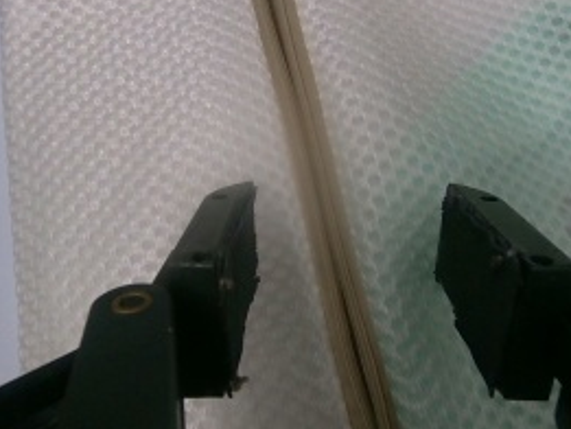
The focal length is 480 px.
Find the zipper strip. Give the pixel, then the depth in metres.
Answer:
(320,226), 0.110 metres

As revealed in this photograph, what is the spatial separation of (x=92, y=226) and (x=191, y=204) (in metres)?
0.024

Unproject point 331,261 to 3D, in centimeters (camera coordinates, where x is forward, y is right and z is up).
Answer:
(10.7, 1.0, -1.1)

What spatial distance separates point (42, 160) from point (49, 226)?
0.81 inches

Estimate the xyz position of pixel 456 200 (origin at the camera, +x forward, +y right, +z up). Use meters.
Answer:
(0.092, 0.033, 0.003)

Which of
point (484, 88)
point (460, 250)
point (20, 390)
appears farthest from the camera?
point (484, 88)

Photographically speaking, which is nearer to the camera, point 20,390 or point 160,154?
point 20,390

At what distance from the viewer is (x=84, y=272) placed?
0.112 m

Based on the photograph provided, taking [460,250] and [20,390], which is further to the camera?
[460,250]

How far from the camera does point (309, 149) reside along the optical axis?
0.406ft

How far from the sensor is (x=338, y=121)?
0.411 feet

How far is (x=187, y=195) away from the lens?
4.62 inches

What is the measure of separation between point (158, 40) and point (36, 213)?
6.2 centimetres

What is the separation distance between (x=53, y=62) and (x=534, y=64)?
0.144 meters

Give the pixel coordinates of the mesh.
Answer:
[110, 103]

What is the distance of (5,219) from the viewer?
0.448 ft

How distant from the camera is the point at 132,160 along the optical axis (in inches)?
4.83

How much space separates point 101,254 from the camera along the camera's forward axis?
0.370 ft

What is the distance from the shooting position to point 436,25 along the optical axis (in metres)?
0.144
